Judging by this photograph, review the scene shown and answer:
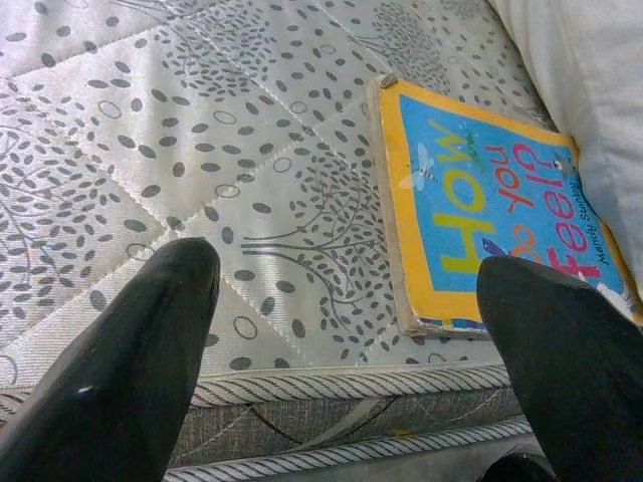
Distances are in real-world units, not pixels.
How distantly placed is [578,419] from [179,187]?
0.17 m

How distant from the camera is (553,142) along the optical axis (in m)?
0.31

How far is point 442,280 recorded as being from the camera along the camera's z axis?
213 millimetres

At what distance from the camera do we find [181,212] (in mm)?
180

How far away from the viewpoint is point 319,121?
0.767ft

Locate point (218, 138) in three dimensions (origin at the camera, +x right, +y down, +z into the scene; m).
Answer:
(-0.056, -0.052, 0.204)

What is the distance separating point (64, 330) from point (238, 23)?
7.71 inches

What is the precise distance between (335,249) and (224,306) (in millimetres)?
60

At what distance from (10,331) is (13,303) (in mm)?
10

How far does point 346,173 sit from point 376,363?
0.10 meters

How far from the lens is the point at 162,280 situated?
0.07 m

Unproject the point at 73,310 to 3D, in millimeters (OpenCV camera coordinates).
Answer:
(-94, 26, 150)

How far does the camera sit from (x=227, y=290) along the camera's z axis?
17.3 centimetres

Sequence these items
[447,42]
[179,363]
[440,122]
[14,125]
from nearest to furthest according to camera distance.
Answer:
[179,363] → [14,125] → [440,122] → [447,42]

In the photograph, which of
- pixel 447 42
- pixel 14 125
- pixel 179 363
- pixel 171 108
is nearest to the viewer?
pixel 179 363

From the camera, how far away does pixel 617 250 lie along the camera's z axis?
27.8 cm

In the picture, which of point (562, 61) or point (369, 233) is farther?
point (562, 61)

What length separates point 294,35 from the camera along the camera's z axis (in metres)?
0.26

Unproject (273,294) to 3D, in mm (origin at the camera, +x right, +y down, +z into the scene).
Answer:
(-24, 23, 179)

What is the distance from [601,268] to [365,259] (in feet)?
0.55

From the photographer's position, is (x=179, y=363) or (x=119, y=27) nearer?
(x=179, y=363)

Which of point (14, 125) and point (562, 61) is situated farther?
point (562, 61)

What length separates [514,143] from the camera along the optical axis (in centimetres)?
29.3
